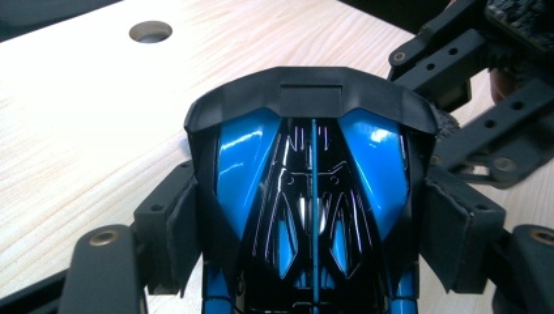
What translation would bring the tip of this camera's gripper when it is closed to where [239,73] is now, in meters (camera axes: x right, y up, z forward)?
(-0.050, 0.098, 0.195)

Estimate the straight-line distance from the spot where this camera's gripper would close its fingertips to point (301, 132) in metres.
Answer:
0.04

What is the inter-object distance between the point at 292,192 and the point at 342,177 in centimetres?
1.4

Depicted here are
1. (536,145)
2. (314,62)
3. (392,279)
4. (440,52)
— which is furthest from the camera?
(314,62)

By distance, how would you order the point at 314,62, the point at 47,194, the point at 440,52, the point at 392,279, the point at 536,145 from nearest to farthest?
1. the point at 392,279
2. the point at 536,145
3. the point at 440,52
4. the point at 47,194
5. the point at 314,62

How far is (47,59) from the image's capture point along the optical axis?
0.962 ft

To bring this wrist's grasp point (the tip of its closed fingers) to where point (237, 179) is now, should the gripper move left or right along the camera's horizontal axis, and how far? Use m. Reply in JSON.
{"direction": "left", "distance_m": 0.020}

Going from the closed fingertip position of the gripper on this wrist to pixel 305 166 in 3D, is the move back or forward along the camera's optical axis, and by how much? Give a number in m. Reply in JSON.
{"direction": "back", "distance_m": 0.037}

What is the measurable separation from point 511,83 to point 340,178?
10.6 centimetres

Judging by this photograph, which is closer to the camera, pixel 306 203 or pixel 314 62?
pixel 306 203

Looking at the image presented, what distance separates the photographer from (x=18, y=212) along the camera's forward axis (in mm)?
199

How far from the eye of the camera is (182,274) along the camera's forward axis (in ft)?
0.23

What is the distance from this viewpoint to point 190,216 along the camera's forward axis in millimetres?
75

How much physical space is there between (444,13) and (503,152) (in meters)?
0.07

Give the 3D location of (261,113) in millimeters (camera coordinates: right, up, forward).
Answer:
(-4, 12, 76)

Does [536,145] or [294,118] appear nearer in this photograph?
[294,118]

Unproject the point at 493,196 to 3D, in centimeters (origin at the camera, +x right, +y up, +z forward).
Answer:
(18.8, -3.4, 24.5)

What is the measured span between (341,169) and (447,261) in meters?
0.03

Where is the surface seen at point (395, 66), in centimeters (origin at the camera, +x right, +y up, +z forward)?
(5.6, 4.4, 13.5)

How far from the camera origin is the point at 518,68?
11.2 cm

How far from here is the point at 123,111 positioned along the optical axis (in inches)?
10.31

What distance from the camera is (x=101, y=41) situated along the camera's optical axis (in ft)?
1.05

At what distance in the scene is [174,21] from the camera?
14.00 inches

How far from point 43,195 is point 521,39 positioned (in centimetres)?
29.4

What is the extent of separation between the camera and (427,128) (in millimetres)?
74

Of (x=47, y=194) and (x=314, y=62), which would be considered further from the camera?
(x=314, y=62)
